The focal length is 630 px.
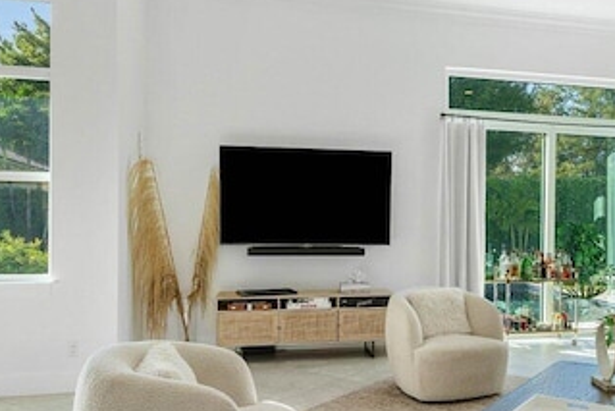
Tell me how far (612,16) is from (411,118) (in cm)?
233

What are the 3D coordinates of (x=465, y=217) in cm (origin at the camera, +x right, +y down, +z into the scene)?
(155, 11, 594)

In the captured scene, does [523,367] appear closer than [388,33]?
Yes

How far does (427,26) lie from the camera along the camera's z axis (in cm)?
610

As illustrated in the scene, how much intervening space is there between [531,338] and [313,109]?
10.4ft

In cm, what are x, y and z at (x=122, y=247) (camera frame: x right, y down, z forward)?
(-130, 32, 486)

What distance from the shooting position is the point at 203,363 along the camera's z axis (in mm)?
2961

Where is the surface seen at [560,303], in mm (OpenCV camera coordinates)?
(2660, 1038, 6231)

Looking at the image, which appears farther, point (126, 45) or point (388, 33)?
point (388, 33)

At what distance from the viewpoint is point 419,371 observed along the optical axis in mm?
4073

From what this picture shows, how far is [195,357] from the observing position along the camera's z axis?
297 cm

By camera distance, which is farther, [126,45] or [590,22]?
[590,22]

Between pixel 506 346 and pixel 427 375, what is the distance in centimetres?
64

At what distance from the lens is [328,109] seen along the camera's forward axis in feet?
19.6

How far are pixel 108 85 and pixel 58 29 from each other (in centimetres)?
48

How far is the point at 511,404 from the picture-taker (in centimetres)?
272

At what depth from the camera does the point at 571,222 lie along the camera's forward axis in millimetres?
6325

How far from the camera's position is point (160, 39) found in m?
5.82

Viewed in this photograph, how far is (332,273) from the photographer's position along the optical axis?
594cm

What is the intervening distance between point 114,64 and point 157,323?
79.7 inches

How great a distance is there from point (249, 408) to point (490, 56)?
4.59 metres
